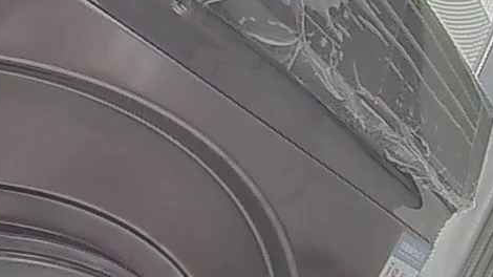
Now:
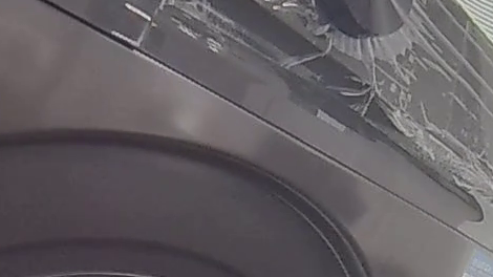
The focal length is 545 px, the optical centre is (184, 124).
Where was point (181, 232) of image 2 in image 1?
[76, 180]
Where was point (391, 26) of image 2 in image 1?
out of view
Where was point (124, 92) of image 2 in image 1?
[13, 10]
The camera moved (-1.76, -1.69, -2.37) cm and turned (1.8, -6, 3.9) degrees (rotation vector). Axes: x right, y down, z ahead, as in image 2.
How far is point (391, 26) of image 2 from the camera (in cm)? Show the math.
In image 1: out of view, so can't triangulate
Depth ≈ 23.9 cm
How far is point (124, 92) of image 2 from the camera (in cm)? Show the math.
In image 1: (13, 10)
Lens distortion: too large to triangulate
Depth ≈ 20.3 cm
